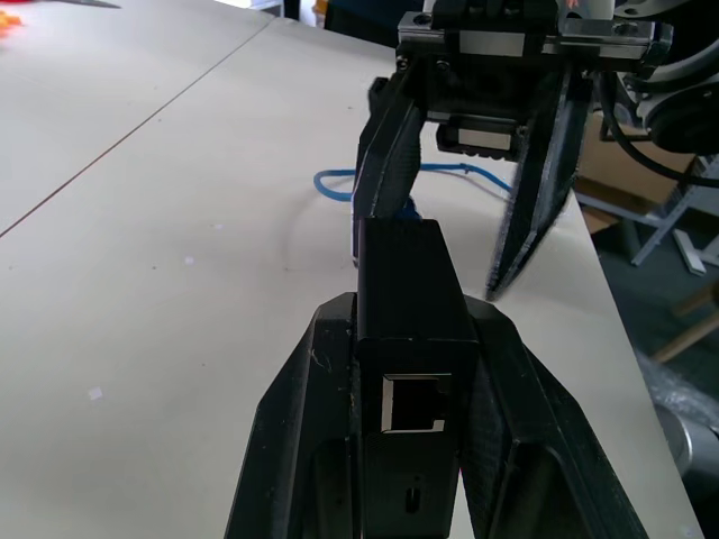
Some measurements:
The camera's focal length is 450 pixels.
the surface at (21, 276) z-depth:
22.4 centimeters
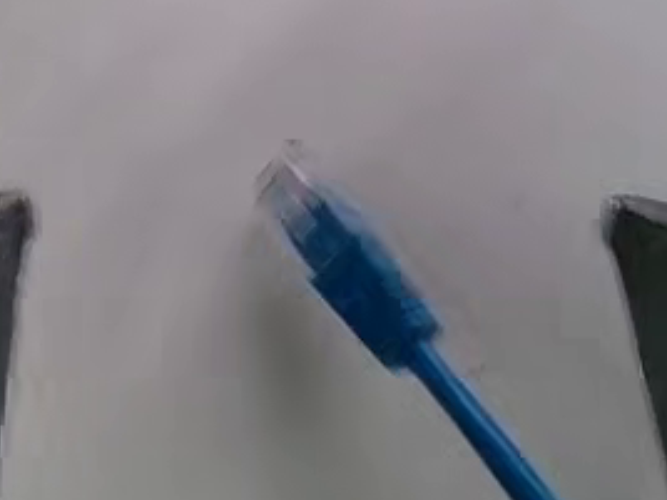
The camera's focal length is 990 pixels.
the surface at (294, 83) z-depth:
16.9 centimeters
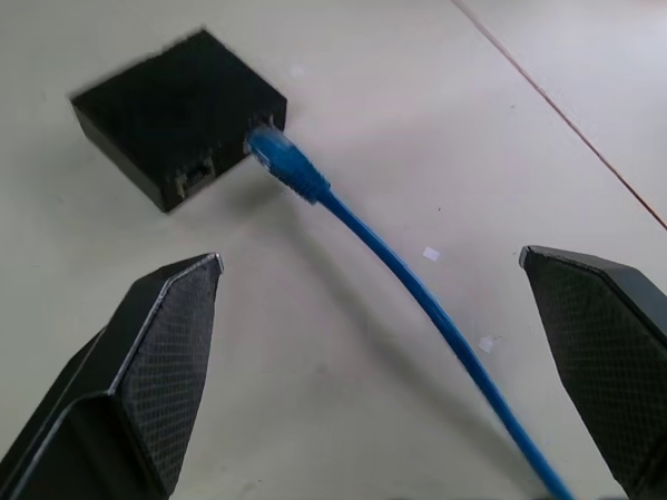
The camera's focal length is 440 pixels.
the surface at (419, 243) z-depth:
17.2 centimeters
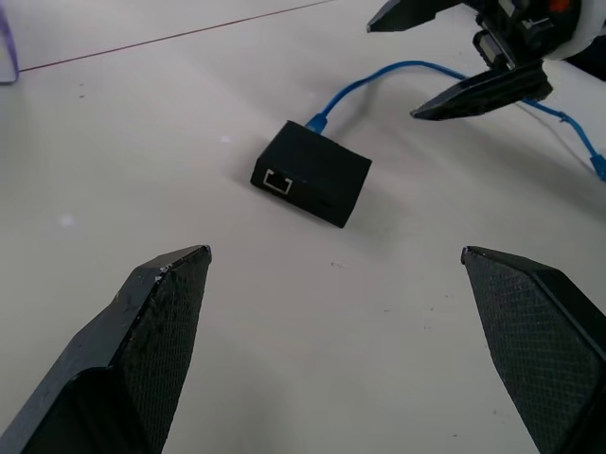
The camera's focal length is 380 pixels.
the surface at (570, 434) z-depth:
6.1 centimeters
